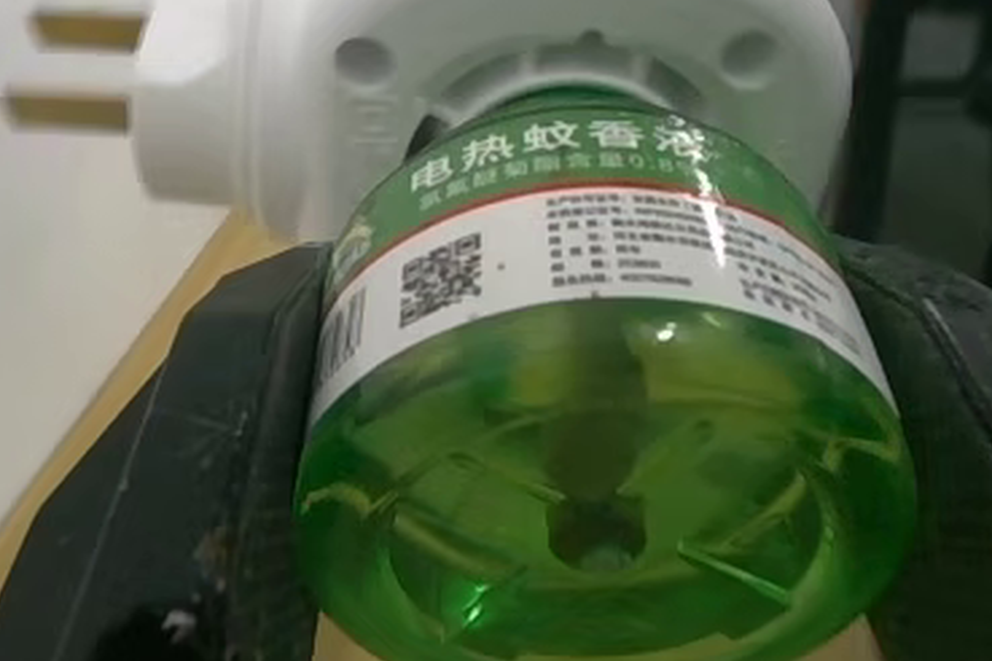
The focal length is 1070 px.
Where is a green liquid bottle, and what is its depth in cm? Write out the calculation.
Position in the image: (606, 471)
Opposite edges: (315, 399), (891, 399)
Span in the image = 891 - 315 = 576 px
True span ≈ 3.7 cm
Distance from the camera = focal length * true span / span in the image = 1070 * 3.7 / 576 = 6.9 cm
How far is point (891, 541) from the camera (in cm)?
7.2
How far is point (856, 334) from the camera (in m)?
0.071
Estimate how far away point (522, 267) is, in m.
0.067
